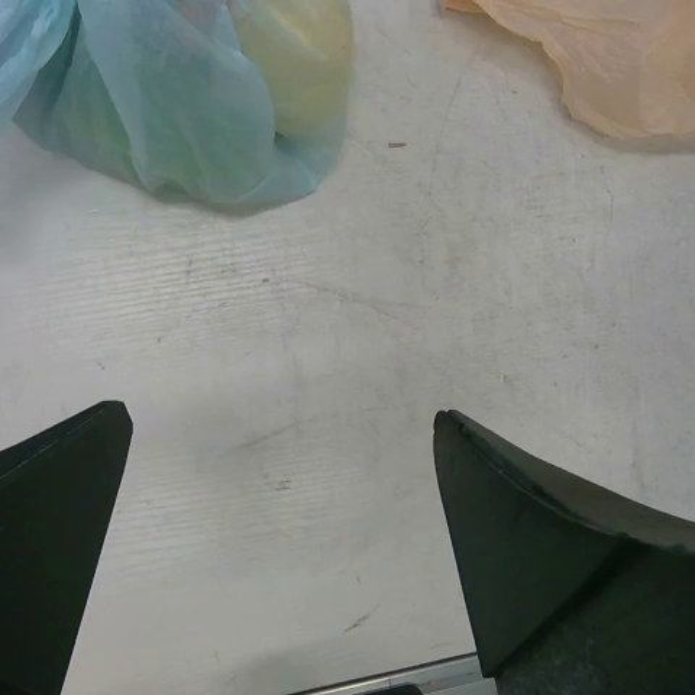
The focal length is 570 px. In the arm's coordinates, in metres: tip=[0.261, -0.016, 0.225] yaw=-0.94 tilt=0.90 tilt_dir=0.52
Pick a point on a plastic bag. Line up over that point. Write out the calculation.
Plastic bag: at (142, 87)
Spot straight below the gripper: (248, 381)
Offset right in the image ≈ -0.053 m
Offset up in the image ≈ 0.141 m
Image right, in the arm's axes = (cos(yaw), sin(yaw)) = (cos(-0.94), sin(-0.94)) = (0.590, -0.808)
Image up, in the arm's axes = (-sin(yaw), cos(yaw)) = (0.808, 0.590)
Move = offset right × image right + offset up × image up = -0.053 × (0.590, -0.808) + 0.141 × (0.808, 0.590) = (0.083, 0.126) m
New position = tip + move = (0.261, -0.016) + (0.083, 0.126) = (0.344, 0.110) m
Length of the move = √(0.083² + 0.126²) = 0.151 m
Already lined up (within 0.02 m)? 0.151 ≥ 0.02, so no
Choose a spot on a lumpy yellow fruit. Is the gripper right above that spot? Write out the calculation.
Lumpy yellow fruit: at (298, 39)
Spot straight below the gripper: (248, 381)
Offset right in the image ≈ 0.020 m
Offset up in the image ≈ 0.172 m
Image right, in the arm's axes = (cos(yaw), sin(yaw)) = (cos(-0.94), sin(-0.94)) = (0.590, -0.808)
Image up, in the arm's axes = (-sin(yaw), cos(yaw)) = (0.808, 0.590)
Move = offset right × image right + offset up × image up = 0.020 × (0.590, -0.808) + 0.172 × (0.808, 0.590) = (0.151, 0.085) m
New position = tip + move = (0.261, -0.016) + (0.151, 0.085) = (0.412, 0.069) m
Length of the move = √(0.151² + 0.085²) = 0.173 m
Lined up (within 0.02 m)? 0.173 ≥ 0.02, so no
